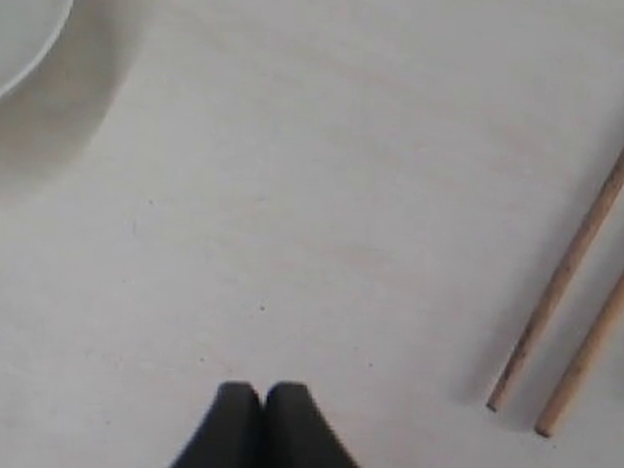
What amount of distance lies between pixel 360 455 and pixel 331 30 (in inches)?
6.78

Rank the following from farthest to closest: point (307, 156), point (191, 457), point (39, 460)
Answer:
point (307, 156), point (39, 460), point (191, 457)

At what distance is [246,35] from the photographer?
342mm

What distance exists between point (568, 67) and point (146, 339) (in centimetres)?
20.6

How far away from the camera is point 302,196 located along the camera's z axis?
1.080ft

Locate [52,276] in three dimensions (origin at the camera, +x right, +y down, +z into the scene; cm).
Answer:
(-10.1, 1.7, 31.3)

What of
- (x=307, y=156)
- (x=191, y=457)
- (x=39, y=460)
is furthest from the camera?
(x=307, y=156)

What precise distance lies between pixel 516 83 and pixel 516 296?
89 mm

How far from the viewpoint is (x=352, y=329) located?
320mm

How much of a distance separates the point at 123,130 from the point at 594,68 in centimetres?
19.6

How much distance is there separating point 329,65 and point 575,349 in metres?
0.149

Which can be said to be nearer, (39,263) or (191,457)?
(191,457)

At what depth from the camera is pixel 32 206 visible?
1.042 ft

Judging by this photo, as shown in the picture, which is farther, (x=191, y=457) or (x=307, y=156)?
(x=307, y=156)

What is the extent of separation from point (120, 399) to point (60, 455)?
0.097 ft

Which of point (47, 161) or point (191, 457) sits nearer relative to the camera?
point (191, 457)

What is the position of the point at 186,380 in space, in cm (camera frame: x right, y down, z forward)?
(-4.8, 5.6, 30.9)

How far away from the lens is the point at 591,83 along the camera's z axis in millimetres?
352

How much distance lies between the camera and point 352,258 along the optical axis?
1.069ft

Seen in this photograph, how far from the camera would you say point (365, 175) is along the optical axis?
1.095 feet

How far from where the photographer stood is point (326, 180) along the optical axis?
332 millimetres

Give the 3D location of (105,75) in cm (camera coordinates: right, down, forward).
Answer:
(-8.5, -6.5, 33.2)

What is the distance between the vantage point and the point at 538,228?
1.103ft
